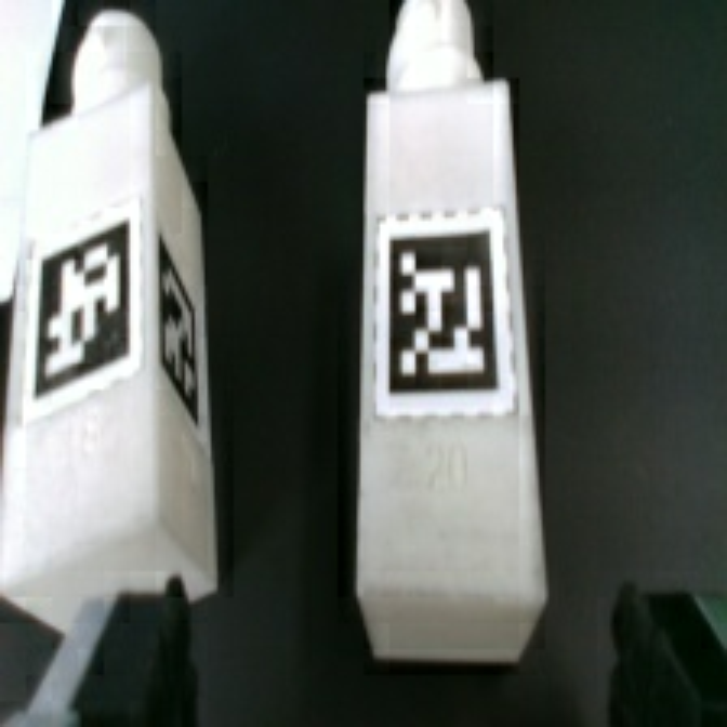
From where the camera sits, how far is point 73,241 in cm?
11.0

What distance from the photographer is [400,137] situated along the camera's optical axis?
4.30 inches

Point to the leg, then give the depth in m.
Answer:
(449, 326), 0.095 m

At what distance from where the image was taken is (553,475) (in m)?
0.117

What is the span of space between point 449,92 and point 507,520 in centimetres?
5.6

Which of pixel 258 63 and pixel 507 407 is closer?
pixel 507 407

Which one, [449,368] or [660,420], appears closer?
[449,368]

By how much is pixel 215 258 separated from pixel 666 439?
0.116 meters

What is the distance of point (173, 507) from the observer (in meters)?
0.096

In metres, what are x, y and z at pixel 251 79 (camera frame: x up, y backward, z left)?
(0.049, -0.160, 0.036)

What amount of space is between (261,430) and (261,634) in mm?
28

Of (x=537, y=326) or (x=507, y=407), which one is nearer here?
(x=507, y=407)

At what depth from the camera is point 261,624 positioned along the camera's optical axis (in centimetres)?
11.3

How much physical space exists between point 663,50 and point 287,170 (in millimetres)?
110

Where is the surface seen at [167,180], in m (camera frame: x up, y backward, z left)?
(0.024, -0.122, 0.048)

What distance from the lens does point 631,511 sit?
0.113 m

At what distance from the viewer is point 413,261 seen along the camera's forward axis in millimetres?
100

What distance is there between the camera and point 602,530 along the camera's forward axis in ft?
0.368
